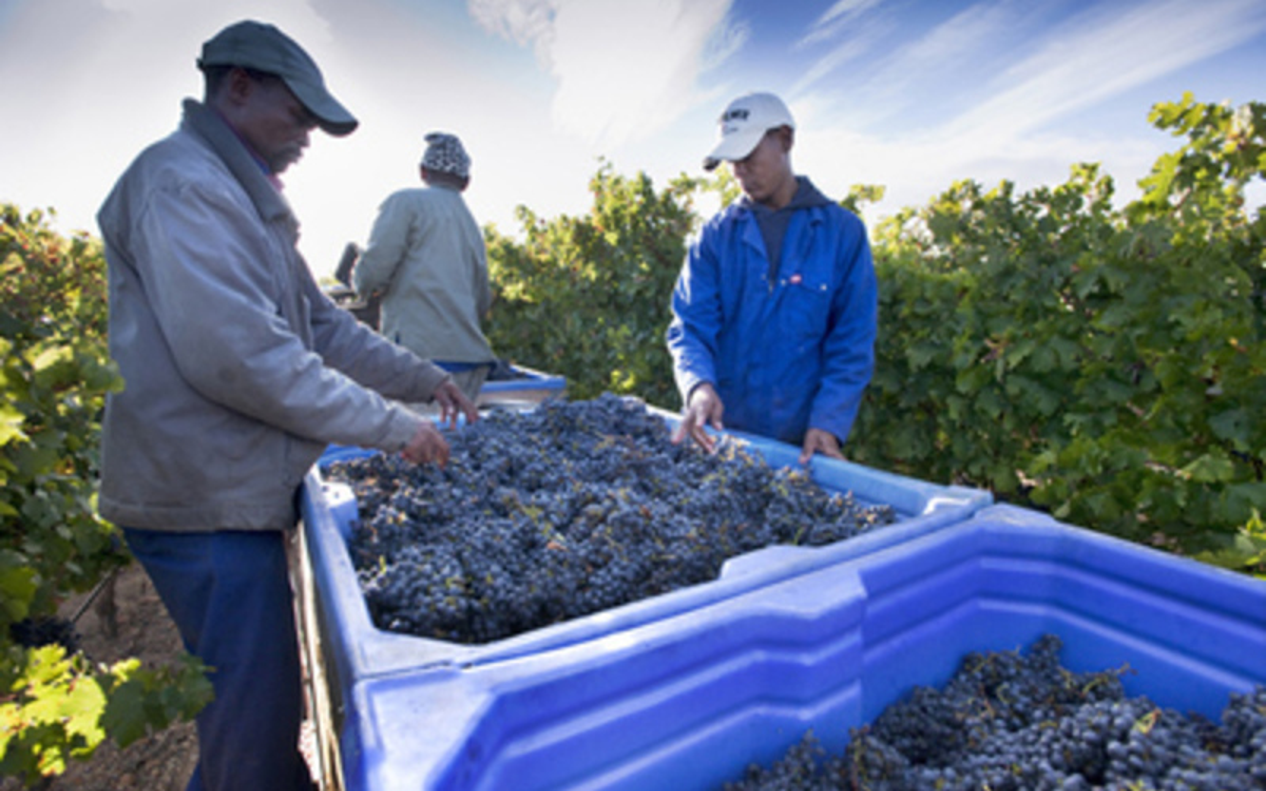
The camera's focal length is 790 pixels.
A straight line from the tan jacket seen at [228, 345] to the white baseball cap seen at [747, 127] would be one hundred twenty-five centimetres long.
Of the two, the man in blue jacket seen at [773, 299] and the tan jacket seen at [228, 345], the farther is the man in blue jacket.
Along the camera's viewing axis, the spot at [173, 222] is one hundred nineteen centimetres out.
Ranking the white baseball cap and the spot at [214, 537] by depth, the farther comes out as the white baseball cap.
Between the spot at [779, 234] and the spot at [1244, 385], the one closer to the camera is the spot at [1244, 385].
